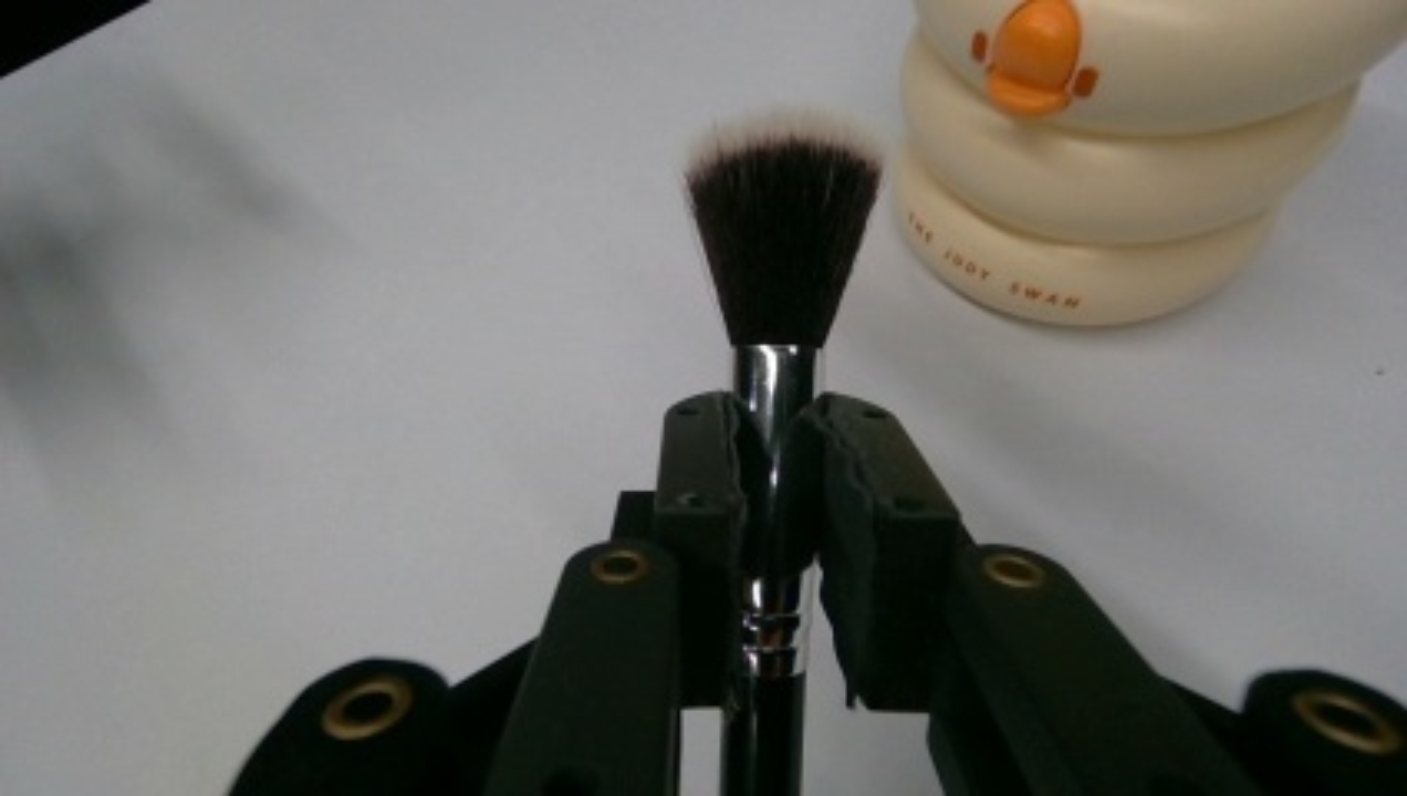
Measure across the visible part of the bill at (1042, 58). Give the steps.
True size ≈ 1.5 cm
Endpoints: (993, 58), (1076, 58)
Apparent size = 1076 - 993 = 83 px
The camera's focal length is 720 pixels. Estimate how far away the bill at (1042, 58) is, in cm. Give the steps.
Distance from the camera = focal length × true size / apparent size = 720 × 1.5 / 83 = 13.0 cm
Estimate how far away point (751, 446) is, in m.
0.086
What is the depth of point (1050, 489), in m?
0.181
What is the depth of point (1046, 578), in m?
0.064
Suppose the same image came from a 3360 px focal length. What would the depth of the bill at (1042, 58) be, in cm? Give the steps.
Distance from the camera = focal length × true size / apparent size = 3360 × 1.5 / 83 = 60.7 cm
